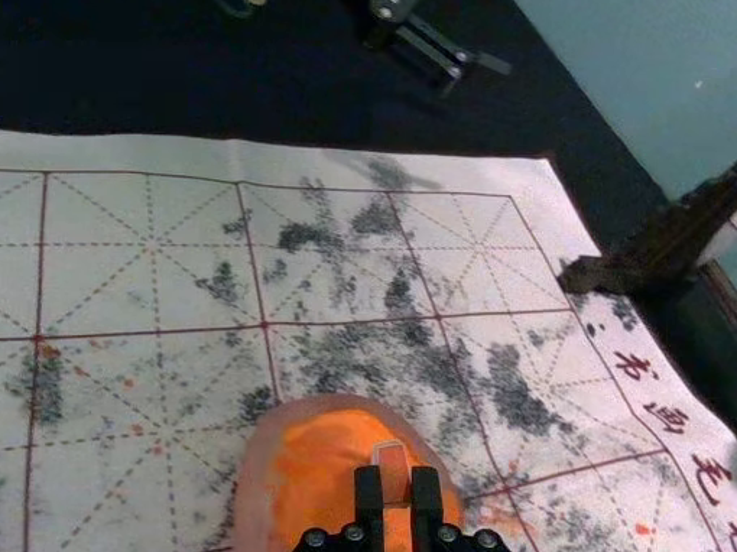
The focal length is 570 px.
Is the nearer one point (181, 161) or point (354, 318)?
point (354, 318)

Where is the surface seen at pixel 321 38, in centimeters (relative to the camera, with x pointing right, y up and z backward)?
(-3.8, 19.3, -46.9)

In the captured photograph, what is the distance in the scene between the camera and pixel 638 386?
12.94 inches

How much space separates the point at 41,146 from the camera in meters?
0.308

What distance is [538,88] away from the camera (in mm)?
533

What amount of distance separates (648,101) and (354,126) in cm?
27.2

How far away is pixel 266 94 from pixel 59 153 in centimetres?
14.5

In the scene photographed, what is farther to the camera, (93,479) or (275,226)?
(275,226)

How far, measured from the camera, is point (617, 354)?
341 mm

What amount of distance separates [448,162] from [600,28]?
258 millimetres

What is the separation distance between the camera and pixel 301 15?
0.482m

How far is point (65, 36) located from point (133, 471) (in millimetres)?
296

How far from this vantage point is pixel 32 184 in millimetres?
291

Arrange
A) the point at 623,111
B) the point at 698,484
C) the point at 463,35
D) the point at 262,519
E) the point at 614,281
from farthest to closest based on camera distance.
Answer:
1. the point at 463,35
2. the point at 623,111
3. the point at 614,281
4. the point at 698,484
5. the point at 262,519

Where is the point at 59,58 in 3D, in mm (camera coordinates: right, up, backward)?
(-192, 135, -357)

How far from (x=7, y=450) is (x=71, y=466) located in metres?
0.024

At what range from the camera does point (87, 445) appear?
0.721ft

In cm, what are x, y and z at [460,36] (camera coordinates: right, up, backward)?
(8.8, 22.9, -55.3)

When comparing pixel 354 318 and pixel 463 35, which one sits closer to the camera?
pixel 354 318

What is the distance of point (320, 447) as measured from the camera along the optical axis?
23.5cm

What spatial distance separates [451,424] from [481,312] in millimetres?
79

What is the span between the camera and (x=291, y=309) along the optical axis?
29.1 centimetres

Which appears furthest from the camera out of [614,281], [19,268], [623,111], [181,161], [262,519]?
[623,111]
